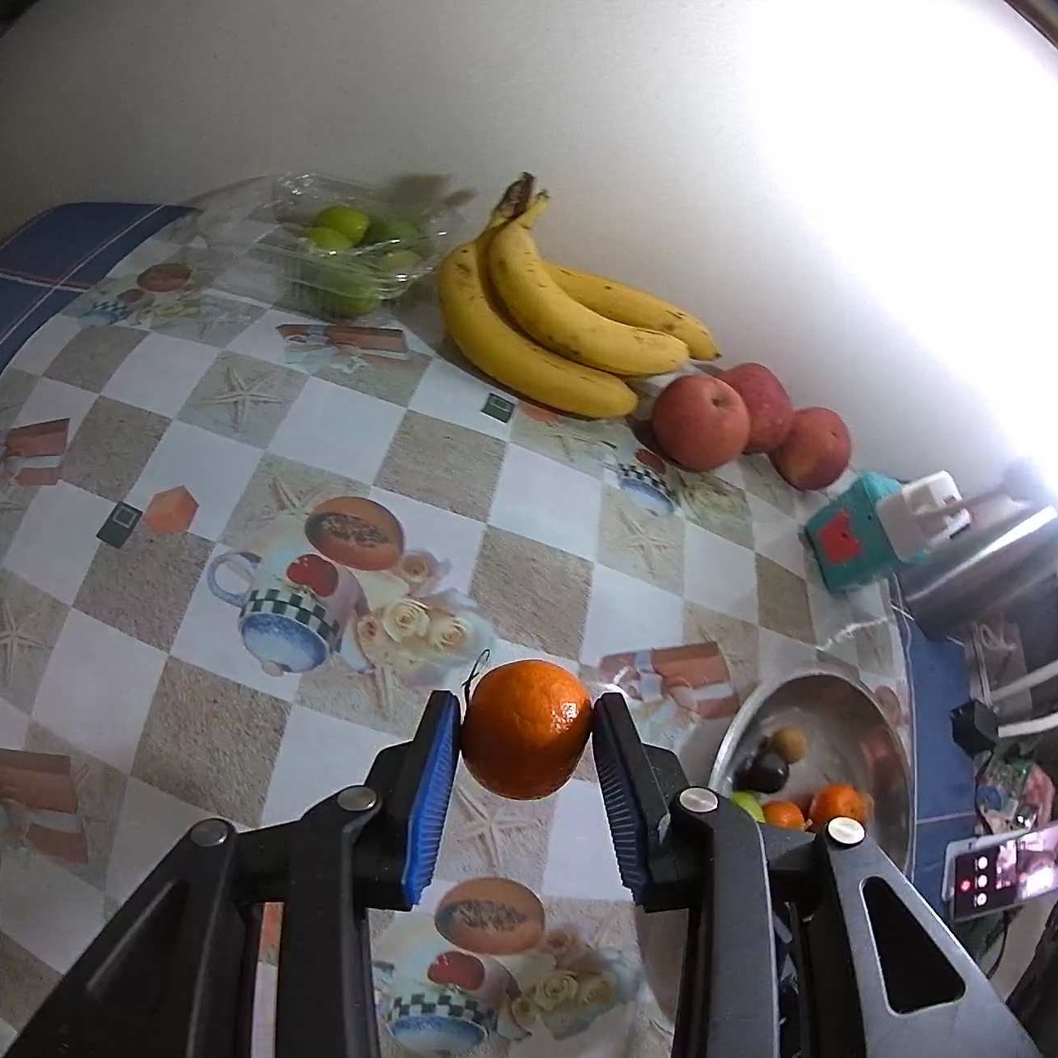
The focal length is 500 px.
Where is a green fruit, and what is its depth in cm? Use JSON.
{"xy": [351, 222], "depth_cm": 31.9}
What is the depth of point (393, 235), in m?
0.315
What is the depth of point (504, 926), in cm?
19.2
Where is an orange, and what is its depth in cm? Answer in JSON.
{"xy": [527, 718], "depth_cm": 11.1}
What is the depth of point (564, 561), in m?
0.285
